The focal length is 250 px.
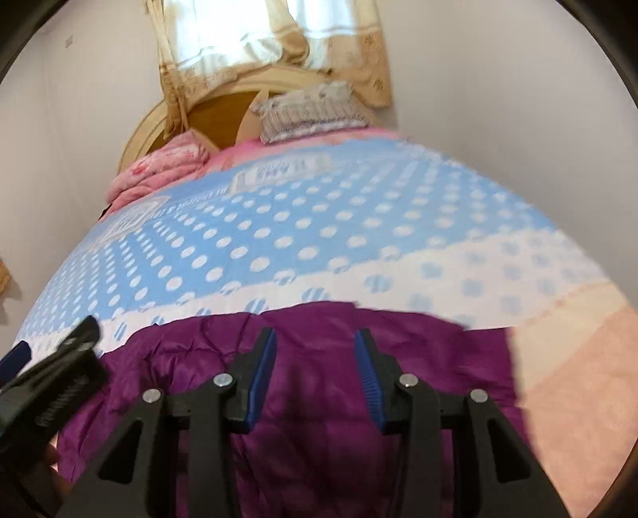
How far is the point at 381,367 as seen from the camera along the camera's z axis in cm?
8.2

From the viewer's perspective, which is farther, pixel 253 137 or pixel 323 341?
pixel 253 137

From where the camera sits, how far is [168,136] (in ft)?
3.607

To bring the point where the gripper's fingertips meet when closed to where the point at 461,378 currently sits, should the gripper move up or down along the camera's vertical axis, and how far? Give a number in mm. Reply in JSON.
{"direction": "down", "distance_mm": 33}

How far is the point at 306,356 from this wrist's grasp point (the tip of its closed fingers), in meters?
0.046

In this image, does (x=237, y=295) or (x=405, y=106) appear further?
(x=405, y=106)

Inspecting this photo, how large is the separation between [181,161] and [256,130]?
1.656 ft

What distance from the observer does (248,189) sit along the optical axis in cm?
54.9

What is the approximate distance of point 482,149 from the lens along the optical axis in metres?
1.094

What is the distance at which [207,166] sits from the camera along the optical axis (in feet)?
3.050

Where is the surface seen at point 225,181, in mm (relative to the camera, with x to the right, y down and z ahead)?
(-253, -272, 654)

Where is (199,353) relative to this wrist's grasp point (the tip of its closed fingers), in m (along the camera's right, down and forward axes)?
(-0.092, 0.027, 0.048)

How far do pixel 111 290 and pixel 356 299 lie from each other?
416 mm

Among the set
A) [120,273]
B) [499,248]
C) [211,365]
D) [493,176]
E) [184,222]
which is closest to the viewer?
[211,365]

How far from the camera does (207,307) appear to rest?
26.6 centimetres

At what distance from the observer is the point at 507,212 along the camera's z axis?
1.065ft

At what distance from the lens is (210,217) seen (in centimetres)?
46.2

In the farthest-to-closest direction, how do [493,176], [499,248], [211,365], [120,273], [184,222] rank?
1. [493,176]
2. [184,222]
3. [120,273]
4. [499,248]
5. [211,365]

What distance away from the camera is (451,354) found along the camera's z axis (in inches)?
5.85

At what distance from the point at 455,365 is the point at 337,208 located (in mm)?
311

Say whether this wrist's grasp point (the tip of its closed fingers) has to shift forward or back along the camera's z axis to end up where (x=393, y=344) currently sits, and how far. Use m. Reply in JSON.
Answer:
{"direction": "forward", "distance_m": 0.039}

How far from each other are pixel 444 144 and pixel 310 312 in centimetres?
173.7

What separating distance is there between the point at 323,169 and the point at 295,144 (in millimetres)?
452

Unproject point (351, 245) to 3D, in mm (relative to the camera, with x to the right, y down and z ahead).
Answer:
(49, -37, 309)

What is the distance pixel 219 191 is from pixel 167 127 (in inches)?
39.27

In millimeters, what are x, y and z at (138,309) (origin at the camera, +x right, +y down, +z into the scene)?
(-243, 48, 280)
